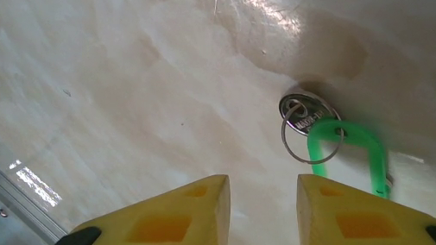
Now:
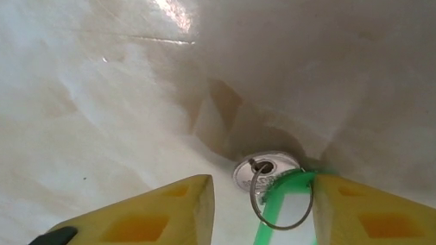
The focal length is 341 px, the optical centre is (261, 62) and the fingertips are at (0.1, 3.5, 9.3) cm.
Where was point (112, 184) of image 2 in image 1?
[200, 125]
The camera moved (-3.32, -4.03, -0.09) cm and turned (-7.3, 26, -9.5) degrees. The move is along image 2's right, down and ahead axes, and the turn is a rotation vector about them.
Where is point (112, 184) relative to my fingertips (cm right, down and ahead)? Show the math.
Match in image 1: (200, 125)
Lens distortion: small
Without the rotation = (200, 125) rotated by (7.3, -26, 9.5) degrees = (6, 61)
Parallax in y = 61 - 184 = -123 px
Pixels from centre = 61 - 62 = -1 px
Depth = (focal length * move down - pixels from centre * move ahead) / parallax = (341 * (-4.03) - (-1) * (-0.09)) / (-123) = (-1374.23 - 0.09) / (-123) = -1374.32 / (-123) = 11.2 cm
Right of the camera = (x - centre x) * depth / focal length = (112 - 261) * 11.2 / 341 = -4.9 cm
Down from the camera = (y - centre y) * depth / focal length = (184 - 62) * 11.2 / 341 = 4.0 cm
From the fingertips = (right, down, depth) - fingertips = (-4.9, 4.0, 11.2) - (0.1, 3.5, 9.3) = (-5.0, 0.5, 1.9) cm
Between the fingers? maybe
